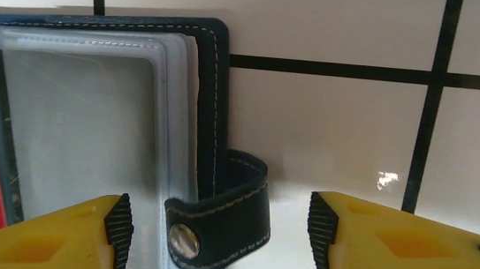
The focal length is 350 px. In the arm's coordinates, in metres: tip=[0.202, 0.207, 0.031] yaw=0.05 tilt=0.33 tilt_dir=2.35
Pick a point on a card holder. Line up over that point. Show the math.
Card holder: at (162, 65)
Going straight down, the gripper lands at: (219, 211)
Error right in the image ≈ -0.018 m
Error up in the image ≈ 0.037 m
Image right, in the arm's axes = (cos(yaw), sin(yaw)) = (cos(0.05), sin(0.05)) = (0.999, 0.050)
Image up, in the arm's axes = (-sin(yaw), cos(yaw)) = (-0.050, 0.999)
Move = error right * image right + error up * image up = -0.018 * (0.999, 0.050) + 0.037 * (-0.050, 0.999) = (-0.020, 0.036) m
New position = tip + move = (0.202, 0.207) + (-0.020, 0.036) = (0.182, 0.243) m
Distance to move = sqrt((-0.020)^2 + 0.036^2) = 0.041 m
Lined up before moving (within 0.02 m)? 0.041 >= 0.02, so no
